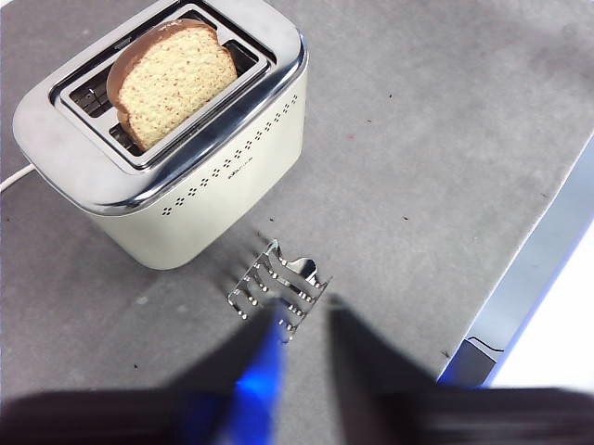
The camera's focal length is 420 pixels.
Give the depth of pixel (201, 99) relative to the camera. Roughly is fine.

0.36 metres

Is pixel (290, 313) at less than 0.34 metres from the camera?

No

